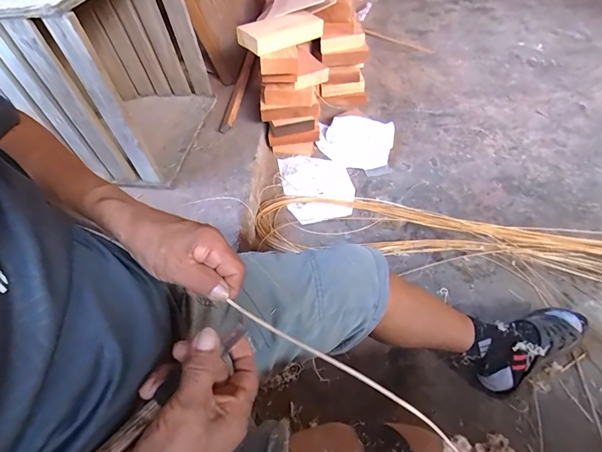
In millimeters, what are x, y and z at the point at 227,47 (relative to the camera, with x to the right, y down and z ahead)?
(-277, -674, 1265)

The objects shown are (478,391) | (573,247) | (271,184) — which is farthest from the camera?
(271,184)

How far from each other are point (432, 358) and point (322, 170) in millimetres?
616

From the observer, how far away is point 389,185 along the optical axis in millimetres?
997

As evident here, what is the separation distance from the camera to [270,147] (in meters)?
1.115

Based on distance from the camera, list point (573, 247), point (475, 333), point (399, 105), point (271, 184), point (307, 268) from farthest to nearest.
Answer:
point (399, 105), point (271, 184), point (573, 247), point (475, 333), point (307, 268)

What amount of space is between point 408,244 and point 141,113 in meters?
1.039

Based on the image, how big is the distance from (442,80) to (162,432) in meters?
1.508

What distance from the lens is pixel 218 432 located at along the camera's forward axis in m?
0.217

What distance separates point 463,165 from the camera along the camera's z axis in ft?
3.386

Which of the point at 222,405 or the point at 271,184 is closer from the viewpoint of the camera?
the point at 222,405

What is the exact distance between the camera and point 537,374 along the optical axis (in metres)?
0.654

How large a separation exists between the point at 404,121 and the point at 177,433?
118.0cm

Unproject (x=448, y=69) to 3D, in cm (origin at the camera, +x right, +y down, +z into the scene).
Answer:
(60.4, -64.3, 137.6)

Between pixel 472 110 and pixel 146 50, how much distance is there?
3.725 ft

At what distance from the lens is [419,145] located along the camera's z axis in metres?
1.075

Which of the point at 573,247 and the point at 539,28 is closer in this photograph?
the point at 573,247

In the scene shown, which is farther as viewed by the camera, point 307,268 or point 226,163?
point 226,163

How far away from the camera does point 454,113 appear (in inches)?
47.36

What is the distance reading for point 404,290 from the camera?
0.533m

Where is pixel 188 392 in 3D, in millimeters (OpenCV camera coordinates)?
(-74, 109, 219)

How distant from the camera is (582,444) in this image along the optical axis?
22.87 inches

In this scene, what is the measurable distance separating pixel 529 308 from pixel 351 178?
1.850 feet
